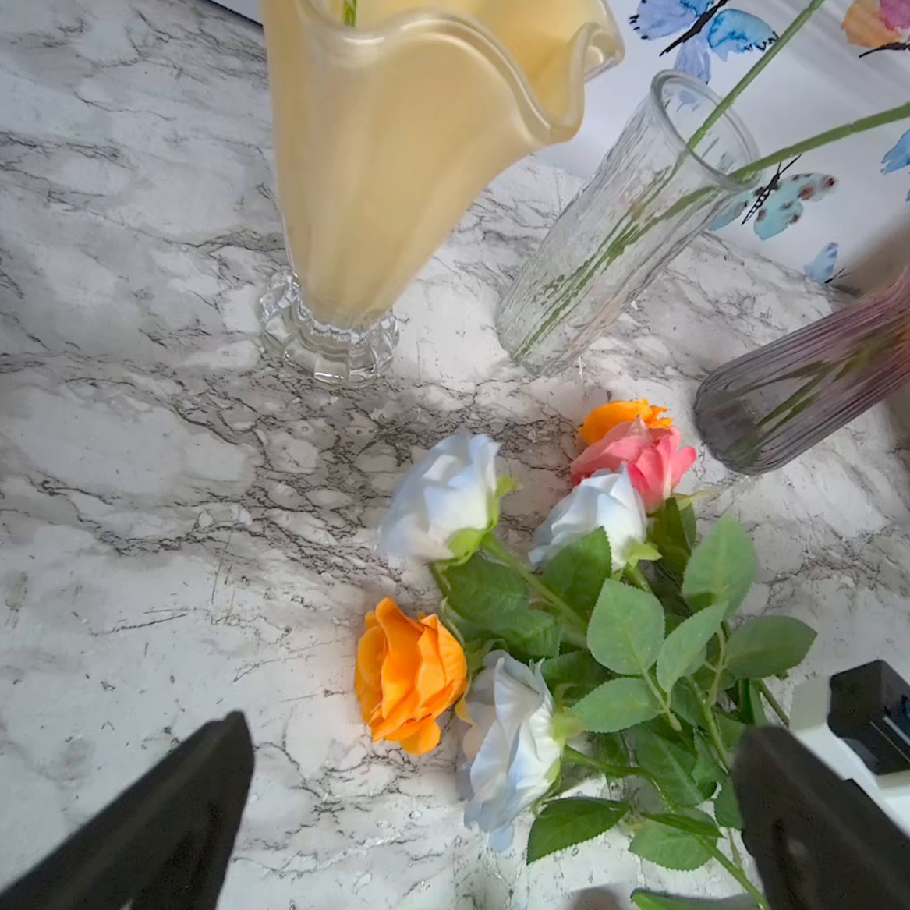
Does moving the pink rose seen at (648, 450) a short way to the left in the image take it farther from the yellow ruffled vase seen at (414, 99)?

No

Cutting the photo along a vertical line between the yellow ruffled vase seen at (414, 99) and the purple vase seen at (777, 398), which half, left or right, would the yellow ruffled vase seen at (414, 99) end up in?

Left

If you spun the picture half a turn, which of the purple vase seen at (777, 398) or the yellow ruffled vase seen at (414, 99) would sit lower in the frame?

The yellow ruffled vase

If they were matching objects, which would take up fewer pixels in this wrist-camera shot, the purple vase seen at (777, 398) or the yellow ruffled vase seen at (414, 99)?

The purple vase

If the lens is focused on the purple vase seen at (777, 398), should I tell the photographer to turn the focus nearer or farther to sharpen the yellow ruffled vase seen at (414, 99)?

Nearer

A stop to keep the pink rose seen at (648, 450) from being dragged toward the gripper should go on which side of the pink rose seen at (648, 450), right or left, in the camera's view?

Left

